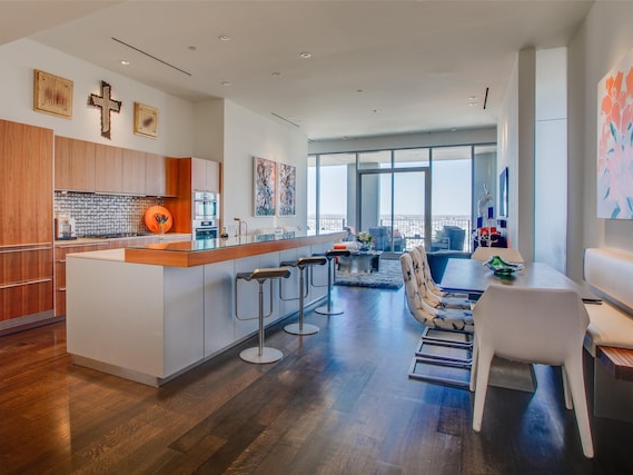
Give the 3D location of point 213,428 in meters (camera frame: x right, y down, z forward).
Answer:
(-0.60, 1.12, 2.31)

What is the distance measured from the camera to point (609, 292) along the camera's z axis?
9.10 ft

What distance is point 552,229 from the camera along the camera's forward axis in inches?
195

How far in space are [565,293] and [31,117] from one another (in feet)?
17.9

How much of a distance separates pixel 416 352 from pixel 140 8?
13.5 ft

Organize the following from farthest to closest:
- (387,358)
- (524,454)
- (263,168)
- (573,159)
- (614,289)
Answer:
1. (263,168)
2. (573,159)
3. (387,358)
4. (614,289)
5. (524,454)

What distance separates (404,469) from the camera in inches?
75.9

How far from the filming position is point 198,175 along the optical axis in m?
6.36

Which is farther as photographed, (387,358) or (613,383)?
(387,358)

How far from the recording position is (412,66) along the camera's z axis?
5328 millimetres

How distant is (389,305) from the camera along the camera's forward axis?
537 centimetres

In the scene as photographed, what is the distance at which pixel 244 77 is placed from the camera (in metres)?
5.78

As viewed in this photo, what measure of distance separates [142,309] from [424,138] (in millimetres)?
8438

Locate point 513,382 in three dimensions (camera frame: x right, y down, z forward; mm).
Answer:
(1435, 1053, 2848)

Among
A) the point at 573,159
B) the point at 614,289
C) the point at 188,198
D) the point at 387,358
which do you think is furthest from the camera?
the point at 188,198

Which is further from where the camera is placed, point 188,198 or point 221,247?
point 188,198

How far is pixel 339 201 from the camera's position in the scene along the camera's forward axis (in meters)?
10.7

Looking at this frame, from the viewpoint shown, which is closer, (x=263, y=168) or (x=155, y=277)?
(x=155, y=277)

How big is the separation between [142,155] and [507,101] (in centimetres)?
559

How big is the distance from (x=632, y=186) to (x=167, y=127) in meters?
6.20

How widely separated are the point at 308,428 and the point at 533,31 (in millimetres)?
4575

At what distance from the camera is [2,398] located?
2688 mm

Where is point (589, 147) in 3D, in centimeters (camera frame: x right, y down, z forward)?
(252, -83, 360)
